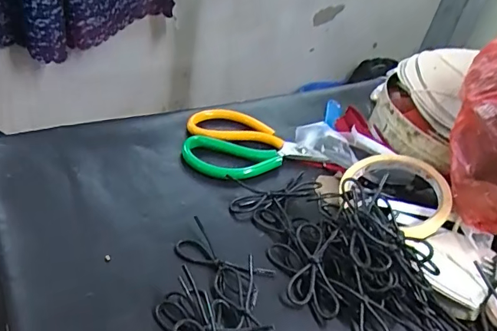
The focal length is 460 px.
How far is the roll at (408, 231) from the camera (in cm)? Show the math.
Edge pixels: (356, 162), (445, 222)
Actual size: about 9.7 cm
Size in the image = sqrt((445 - 356)^2 + (222 - 162)^2) = 107 px
Distance = focal length * actual size / size in the image = 460 * 9.7 / 107 = 41.7 cm
